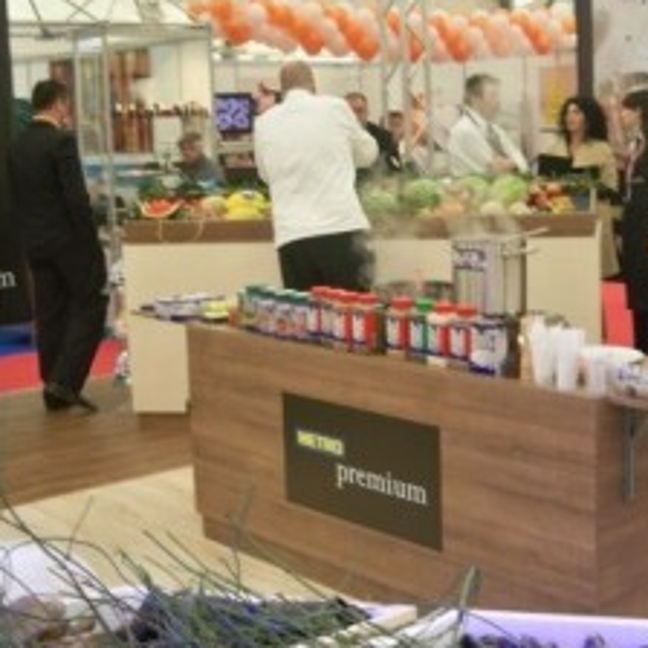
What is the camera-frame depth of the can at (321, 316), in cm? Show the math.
Edge pixels: (319, 286), (321, 339)
True size across the view ~ 17.4 cm
Apparent size = sqrt((321 - 319)**2 + (339 - 286)**2) = 53 px
Focal length ~ 1240 px
Depth = focal length * true size / apparent size = 1240 * 17.4 / 53 = 407.1 cm
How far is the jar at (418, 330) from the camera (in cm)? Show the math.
Edge pixels: (421, 299), (416, 355)
True size across the view ~ 17.1 cm
Apparent size = sqrt((421 - 416)**2 + (355 - 299)**2) = 56 px
Depth = focal length * true size / apparent size = 1240 * 17.1 / 56 = 378.6 cm
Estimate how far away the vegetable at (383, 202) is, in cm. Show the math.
Edge pixels: (362, 204), (400, 204)
True size across the view ~ 18.5 cm
Apparent size = 400 - 362 = 38 px
Depth = focal length * true size / apparent size = 1240 * 18.5 / 38 = 603.7 cm
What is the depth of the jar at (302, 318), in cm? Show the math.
Edge pixels: (302, 291), (304, 340)
True size across the view ~ 16.2 cm
Apparent size = sqrt((304 - 302)**2 + (340 - 291)**2) = 49 px
Depth = focal length * true size / apparent size = 1240 * 16.2 / 49 = 410.0 cm
